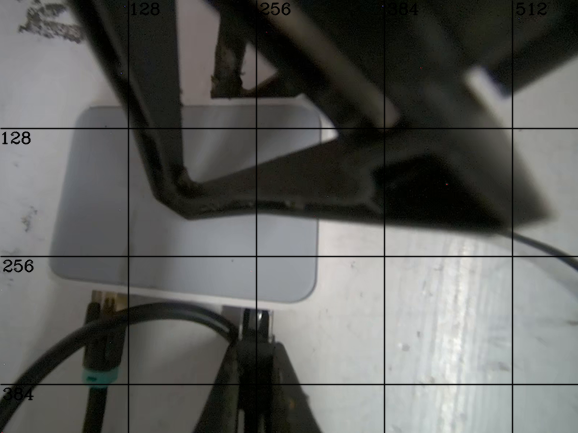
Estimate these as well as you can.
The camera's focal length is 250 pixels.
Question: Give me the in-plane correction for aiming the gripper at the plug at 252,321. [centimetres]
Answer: Right by 0.0 cm and up by 1.8 cm

